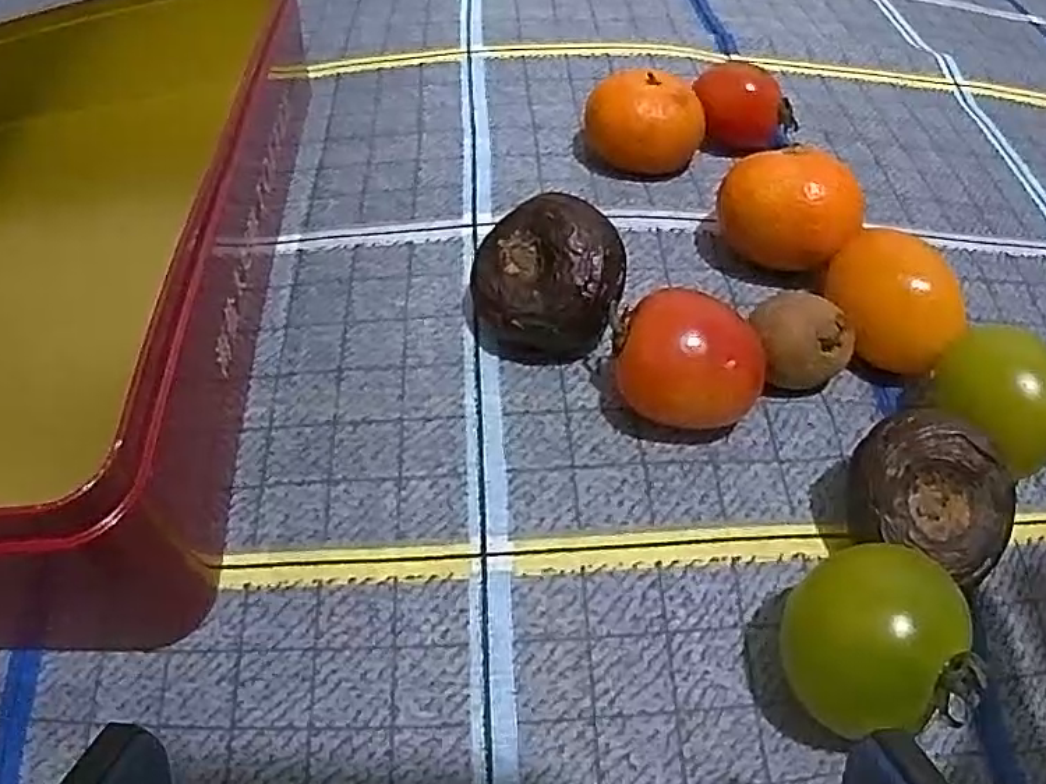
> Does nudging the dark wrinkled fruit @ (547, 274) toward the left edge of the picture mean closing in on the small brown fruit @ (802, 341) sideways? Return JSON.
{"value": "no"}
> Suppose wrapping paper unrolled sideways across the frame reached the small brown fruit @ (802, 341) first and the dark wrinkled fruit @ (547, 274) second. Which edge, left or right, did it start at? Return JSON.
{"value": "right"}
> Going from the bottom of the image toward the top, which do you get to later: the small brown fruit @ (802, 341) or the small red tomato @ (742, 106)? Return JSON.
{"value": "the small red tomato"}
